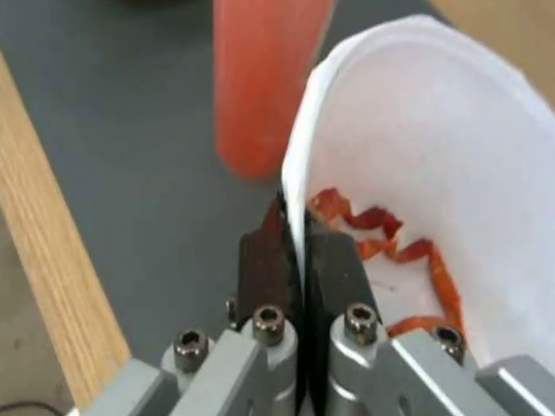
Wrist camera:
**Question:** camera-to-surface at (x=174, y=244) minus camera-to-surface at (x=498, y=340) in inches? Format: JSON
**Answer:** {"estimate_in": 1.4}

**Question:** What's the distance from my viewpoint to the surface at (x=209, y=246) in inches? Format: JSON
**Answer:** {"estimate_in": 10.4}

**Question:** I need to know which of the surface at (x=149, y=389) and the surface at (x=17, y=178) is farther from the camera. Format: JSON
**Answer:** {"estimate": "surface at (x=17, y=178)"}

